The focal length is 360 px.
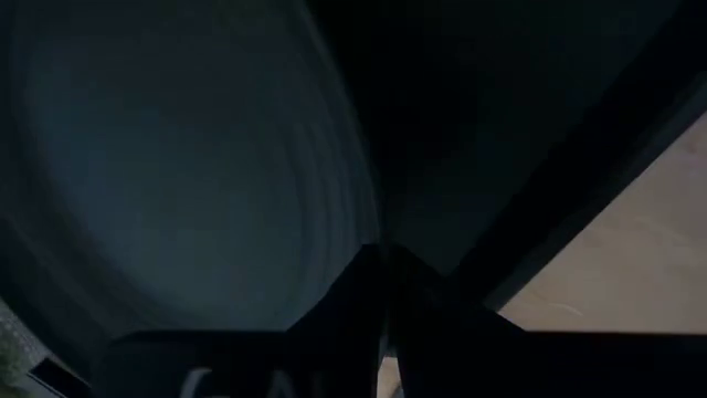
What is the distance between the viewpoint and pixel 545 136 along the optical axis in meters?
0.140

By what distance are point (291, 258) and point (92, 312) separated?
4.88 inches

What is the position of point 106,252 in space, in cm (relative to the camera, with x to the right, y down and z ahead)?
(-12.2, 2.4, 17.3)

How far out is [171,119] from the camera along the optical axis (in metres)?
0.137

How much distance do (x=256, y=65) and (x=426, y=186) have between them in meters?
0.089

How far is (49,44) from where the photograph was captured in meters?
0.139

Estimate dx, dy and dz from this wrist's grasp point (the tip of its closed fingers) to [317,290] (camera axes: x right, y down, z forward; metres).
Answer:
(-0.026, 0.017, 0.037)

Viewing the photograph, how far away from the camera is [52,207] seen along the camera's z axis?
6.77 inches

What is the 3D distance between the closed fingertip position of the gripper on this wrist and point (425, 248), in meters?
0.073

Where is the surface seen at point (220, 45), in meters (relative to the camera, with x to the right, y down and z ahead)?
(-0.046, -0.053, 0.121)

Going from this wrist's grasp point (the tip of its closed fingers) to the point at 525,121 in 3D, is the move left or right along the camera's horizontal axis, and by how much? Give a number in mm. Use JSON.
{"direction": "right", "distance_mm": 56}

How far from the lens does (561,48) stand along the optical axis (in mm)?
128

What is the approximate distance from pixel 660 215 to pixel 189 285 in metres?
0.208

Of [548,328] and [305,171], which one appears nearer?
[305,171]

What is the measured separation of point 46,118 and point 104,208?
0.044m

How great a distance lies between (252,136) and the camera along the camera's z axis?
0.131 meters

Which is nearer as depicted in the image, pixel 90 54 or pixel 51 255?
pixel 90 54

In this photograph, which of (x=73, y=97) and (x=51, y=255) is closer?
(x=73, y=97)

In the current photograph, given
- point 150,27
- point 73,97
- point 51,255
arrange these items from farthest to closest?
point 51,255, point 73,97, point 150,27

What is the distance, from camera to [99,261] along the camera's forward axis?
0.176 meters

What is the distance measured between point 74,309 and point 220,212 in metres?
0.112

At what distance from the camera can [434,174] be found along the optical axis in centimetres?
16.2

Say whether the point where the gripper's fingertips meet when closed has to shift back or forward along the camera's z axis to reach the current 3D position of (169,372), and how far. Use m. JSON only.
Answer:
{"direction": "back", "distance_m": 0.075}

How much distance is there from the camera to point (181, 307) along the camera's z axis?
17.2cm

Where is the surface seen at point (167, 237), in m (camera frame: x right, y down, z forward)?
(-0.084, 0.015, 0.159)

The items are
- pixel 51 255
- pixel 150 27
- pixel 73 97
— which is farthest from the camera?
pixel 51 255
